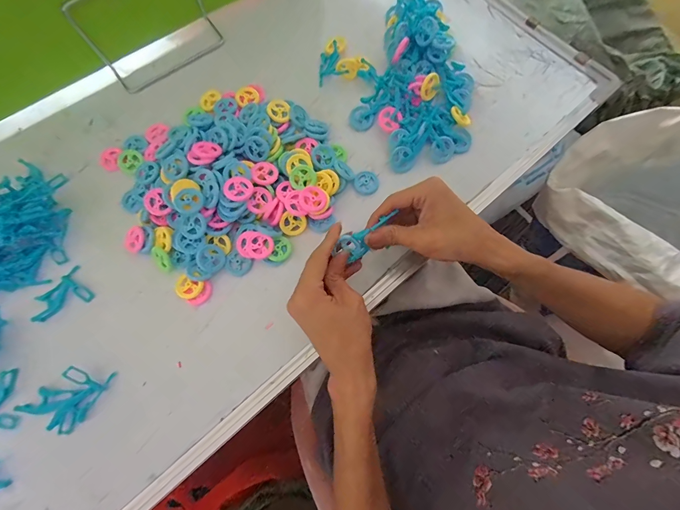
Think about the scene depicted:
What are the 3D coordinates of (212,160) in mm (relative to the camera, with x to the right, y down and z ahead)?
(-142, -106, 352)

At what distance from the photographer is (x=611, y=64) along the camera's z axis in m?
0.798

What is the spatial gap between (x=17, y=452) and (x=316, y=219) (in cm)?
37.0

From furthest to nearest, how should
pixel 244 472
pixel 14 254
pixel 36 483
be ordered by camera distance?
pixel 244 472, pixel 14 254, pixel 36 483

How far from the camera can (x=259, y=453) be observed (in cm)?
62.0

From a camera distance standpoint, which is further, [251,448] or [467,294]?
[251,448]

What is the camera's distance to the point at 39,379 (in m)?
0.321

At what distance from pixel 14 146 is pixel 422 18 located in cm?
52.7

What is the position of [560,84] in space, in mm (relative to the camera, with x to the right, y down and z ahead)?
(287, -221, 409)

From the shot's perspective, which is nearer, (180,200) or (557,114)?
(180,200)

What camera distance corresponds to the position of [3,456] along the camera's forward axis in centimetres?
30.3

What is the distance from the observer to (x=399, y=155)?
0.376m

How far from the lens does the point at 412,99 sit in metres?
0.389

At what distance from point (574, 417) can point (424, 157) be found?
299 mm

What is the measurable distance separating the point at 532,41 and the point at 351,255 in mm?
401

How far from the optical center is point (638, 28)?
854 millimetres

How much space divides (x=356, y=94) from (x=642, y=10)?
974mm

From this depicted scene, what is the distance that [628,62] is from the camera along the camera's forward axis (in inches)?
32.04

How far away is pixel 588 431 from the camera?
0.845ft

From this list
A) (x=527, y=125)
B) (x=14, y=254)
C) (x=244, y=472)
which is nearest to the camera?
(x=14, y=254)

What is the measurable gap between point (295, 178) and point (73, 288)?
0.272 m

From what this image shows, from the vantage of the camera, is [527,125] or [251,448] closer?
[527,125]

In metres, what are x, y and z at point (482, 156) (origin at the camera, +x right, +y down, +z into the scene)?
(0.182, -0.126, 0.402)
